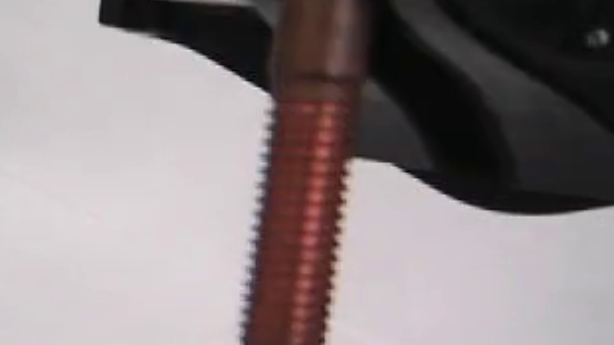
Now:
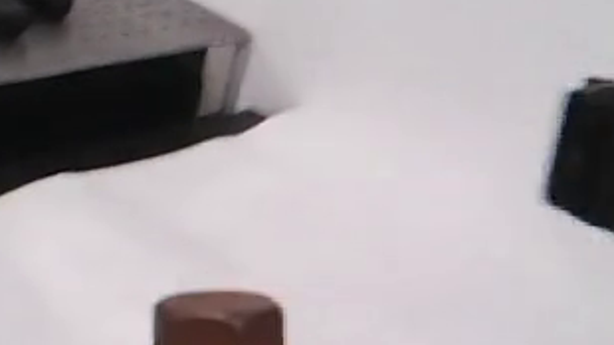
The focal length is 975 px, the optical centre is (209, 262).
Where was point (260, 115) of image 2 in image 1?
out of view
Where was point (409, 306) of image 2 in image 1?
[94, 336]
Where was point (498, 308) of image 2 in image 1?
[182, 329]
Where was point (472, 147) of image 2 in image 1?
[145, 183]
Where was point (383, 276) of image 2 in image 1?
[67, 311]
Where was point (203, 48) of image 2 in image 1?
out of view
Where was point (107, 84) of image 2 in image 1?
out of view
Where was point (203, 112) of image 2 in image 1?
out of view
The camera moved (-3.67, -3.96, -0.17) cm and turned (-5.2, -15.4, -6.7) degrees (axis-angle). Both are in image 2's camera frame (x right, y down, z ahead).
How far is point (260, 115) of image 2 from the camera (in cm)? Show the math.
Same point in image 1: out of view, so can't triangulate
Estimated depth ≈ 88.5 cm
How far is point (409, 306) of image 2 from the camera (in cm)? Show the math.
Same point in image 1: (94, 336)
Lens distortion: small
With the camera's turn undone = (94, 336) rotated by (5.2, 15.4, 6.7) degrees = (355, 249)
Shift in y = 249 - 306 = -57 px
Pixels from centre = 249 - 262 = -13 px
Depth = (focal length * move down - pixels from centre * move ahead) / shift = (975 * (-3.96) - (-13) * (-0.17)) / (-57) = (-3861 - 2.21) / (-57) = -3863.21 / (-57) = 67.8 cm
